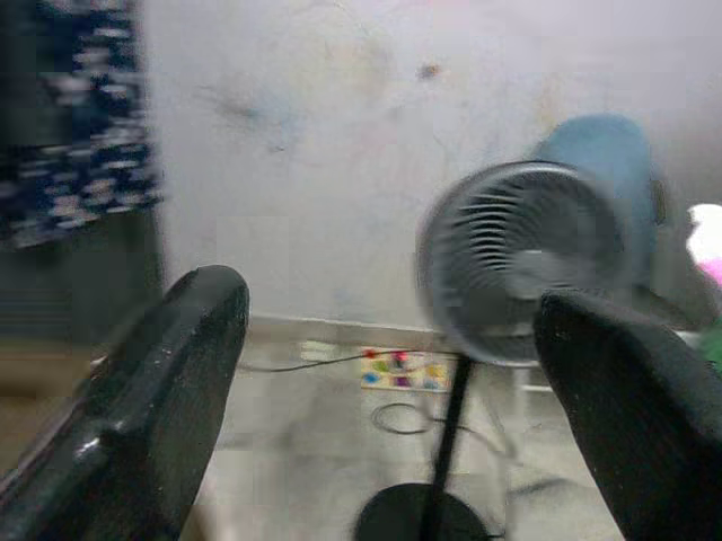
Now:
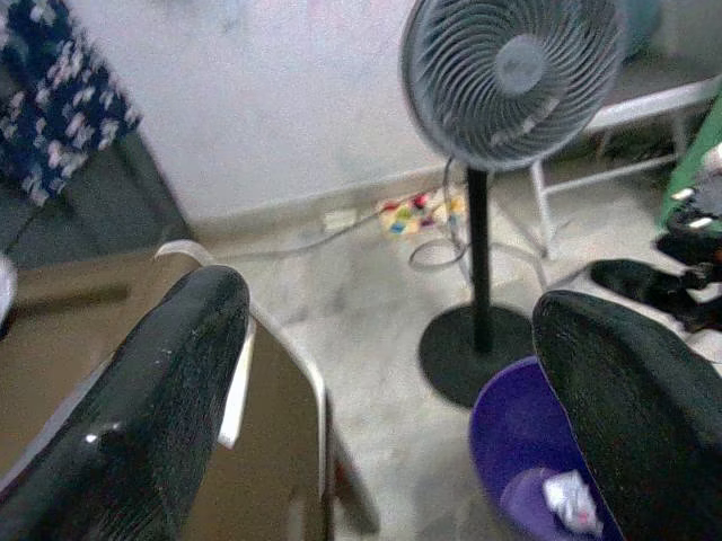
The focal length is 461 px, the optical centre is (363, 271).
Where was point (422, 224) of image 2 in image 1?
[396, 383]
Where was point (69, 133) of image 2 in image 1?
[85, 192]
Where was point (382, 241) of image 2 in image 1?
[352, 387]
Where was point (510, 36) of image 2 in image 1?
[531, 247]
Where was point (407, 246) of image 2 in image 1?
[375, 400]
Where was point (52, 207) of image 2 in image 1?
[31, 255]
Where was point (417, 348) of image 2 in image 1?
[354, 520]
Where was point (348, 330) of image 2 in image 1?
[285, 476]
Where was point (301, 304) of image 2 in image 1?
[247, 430]
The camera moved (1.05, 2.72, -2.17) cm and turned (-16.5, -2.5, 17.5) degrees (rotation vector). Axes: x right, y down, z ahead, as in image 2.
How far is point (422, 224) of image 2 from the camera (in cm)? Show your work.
In image 1: (396, 383)
Lens distortion: small
With the camera's turn undone = (396, 383) rotated by (16.5, 2.5, -17.5) degrees = (427, 233)
Shift in y = 233 - 224 = 9 px, too small to triangulate
Depth by eye ≈ 137.7 cm
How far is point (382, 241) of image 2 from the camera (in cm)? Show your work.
In image 1: (352, 387)
Lens distortion: small
With the camera's turn undone = (352, 387) rotated by (16.5, 2.5, -17.5) degrees = (386, 249)
Shift in y = 249 - 241 = 8 px, too small to triangulate
Depth by eye ≈ 135.8 cm
